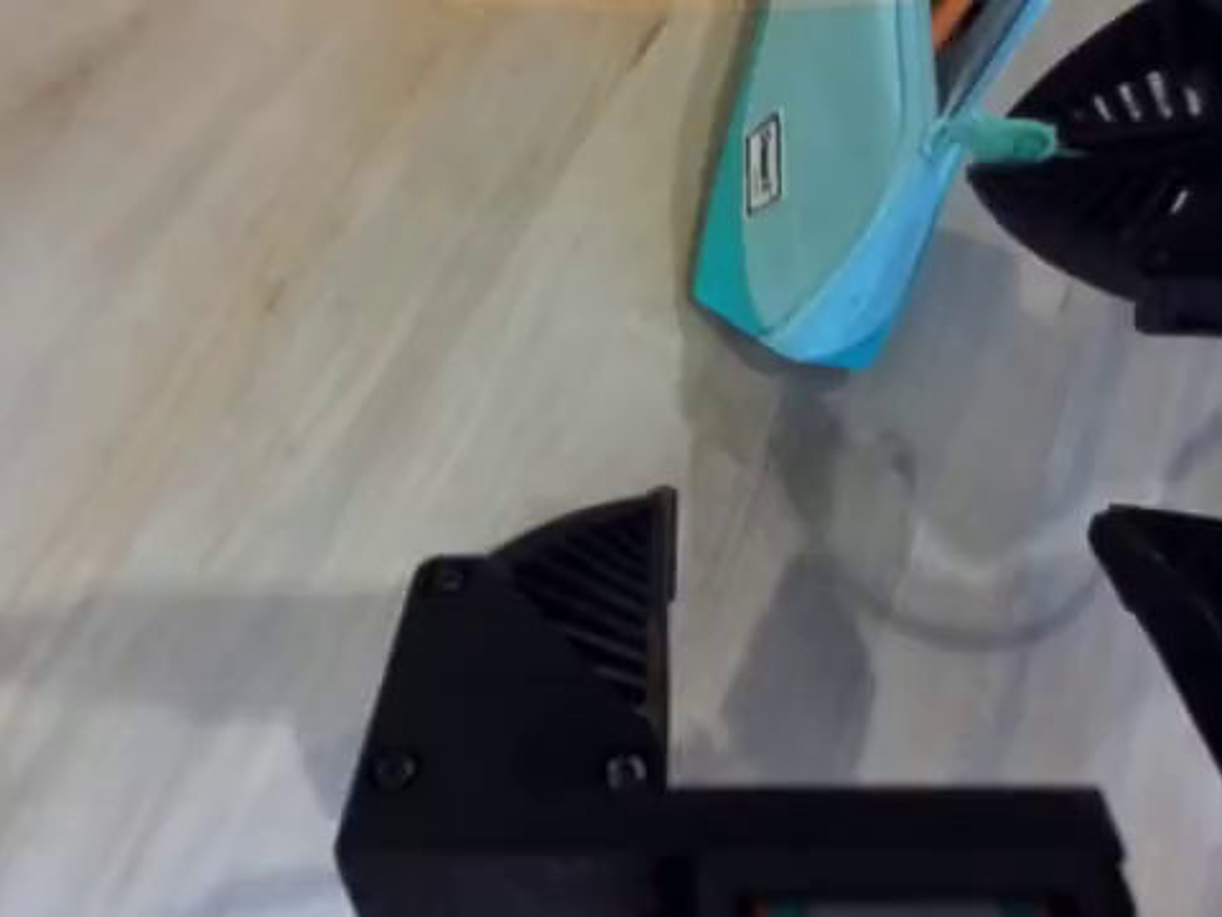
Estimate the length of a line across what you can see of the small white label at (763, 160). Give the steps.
Actual size ≈ 3.1 cm
Edge pixels: (763, 120), (763, 207)
Size in the image = 207 - 120 = 87 px
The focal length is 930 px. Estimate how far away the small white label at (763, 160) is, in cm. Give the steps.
Distance from the camera = focal length × actual size / size in the image = 930 × 3.1 / 87 = 33.1 cm
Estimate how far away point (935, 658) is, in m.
0.353
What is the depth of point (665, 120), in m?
0.363
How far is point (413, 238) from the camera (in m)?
0.311
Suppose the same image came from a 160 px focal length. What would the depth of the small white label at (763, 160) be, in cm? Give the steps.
Distance from the camera = focal length × actual size / size in the image = 160 × 3.1 / 87 = 5.7 cm
